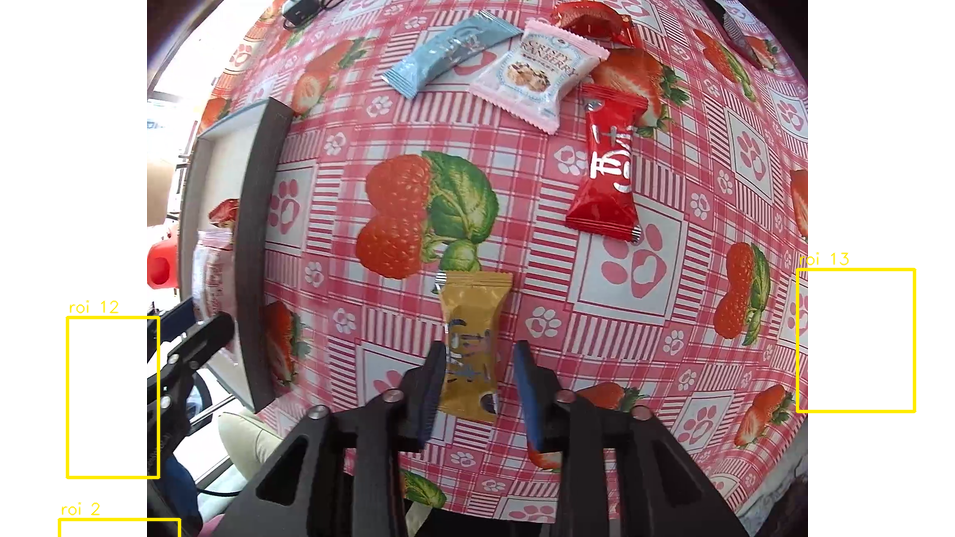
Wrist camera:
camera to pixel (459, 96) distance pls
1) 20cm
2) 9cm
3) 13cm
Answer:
3) 13cm
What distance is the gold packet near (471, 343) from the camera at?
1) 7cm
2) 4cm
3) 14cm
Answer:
3) 14cm
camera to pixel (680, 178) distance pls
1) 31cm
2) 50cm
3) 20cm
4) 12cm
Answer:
4) 12cm
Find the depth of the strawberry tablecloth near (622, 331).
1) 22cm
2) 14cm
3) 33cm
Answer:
2) 14cm
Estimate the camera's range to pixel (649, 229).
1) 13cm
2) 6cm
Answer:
1) 13cm
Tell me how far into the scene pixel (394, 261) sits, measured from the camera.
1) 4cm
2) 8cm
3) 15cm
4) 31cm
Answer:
3) 15cm
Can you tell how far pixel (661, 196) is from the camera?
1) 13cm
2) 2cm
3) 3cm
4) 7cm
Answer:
1) 13cm
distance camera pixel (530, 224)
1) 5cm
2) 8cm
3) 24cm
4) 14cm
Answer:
4) 14cm
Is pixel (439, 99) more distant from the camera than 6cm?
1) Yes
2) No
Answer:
1) Yes
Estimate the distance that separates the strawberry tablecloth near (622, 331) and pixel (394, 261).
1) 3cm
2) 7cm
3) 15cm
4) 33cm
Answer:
3) 15cm
